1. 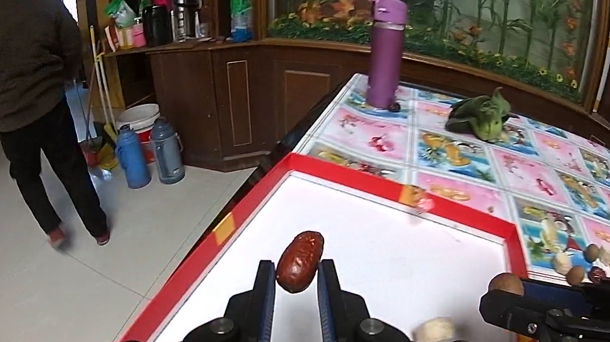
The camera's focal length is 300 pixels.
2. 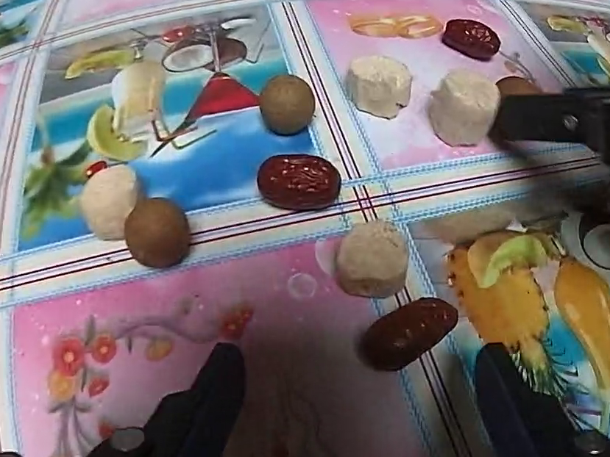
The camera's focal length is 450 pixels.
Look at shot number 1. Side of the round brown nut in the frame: right.
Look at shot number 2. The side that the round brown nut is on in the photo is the left.
